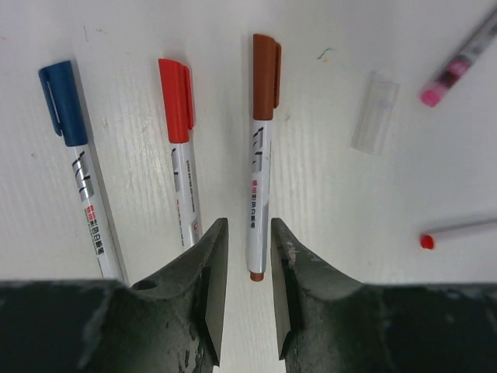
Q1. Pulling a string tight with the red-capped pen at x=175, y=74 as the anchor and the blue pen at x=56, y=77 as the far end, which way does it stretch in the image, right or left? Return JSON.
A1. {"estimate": "left"}

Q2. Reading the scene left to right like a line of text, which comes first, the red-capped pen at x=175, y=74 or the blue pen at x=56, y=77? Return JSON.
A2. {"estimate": "the blue pen"}

